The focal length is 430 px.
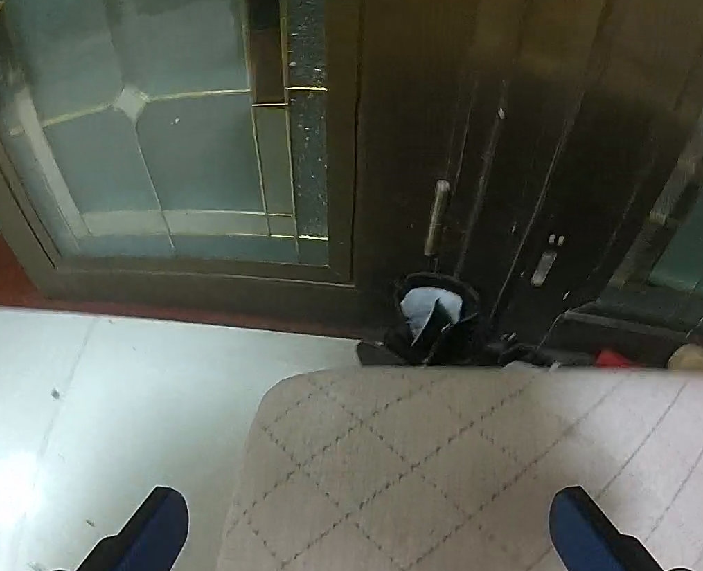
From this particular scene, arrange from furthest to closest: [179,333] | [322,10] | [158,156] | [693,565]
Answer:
[179,333] > [158,156] > [322,10] > [693,565]

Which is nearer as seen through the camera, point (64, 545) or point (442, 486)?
point (442, 486)

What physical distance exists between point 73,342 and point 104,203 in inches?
10.31

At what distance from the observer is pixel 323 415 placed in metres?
0.189

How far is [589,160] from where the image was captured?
14.74 inches

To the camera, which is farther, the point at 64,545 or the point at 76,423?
the point at 76,423

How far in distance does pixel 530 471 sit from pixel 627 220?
0.390 m

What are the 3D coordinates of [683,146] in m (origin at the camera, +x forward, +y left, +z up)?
(0.324, -0.338, 0.167)

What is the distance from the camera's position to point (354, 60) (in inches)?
14.25

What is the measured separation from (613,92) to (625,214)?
15.3cm

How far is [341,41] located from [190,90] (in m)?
0.173

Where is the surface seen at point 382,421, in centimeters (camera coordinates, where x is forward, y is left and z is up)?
(18.2, -1.4, -6.1)

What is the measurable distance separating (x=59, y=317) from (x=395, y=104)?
688 millimetres

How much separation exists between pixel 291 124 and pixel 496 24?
23.0cm

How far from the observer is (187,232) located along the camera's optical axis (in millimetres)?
578

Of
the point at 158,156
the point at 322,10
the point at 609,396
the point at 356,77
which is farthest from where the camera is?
the point at 158,156

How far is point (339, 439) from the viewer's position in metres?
0.177

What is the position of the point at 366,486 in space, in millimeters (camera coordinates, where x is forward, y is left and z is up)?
(156, -6, -81)

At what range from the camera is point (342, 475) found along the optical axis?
16.1cm

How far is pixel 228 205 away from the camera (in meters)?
0.529

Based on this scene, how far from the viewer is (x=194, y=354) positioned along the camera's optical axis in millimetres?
615

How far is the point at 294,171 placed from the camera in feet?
1.560

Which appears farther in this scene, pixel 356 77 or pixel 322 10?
pixel 356 77
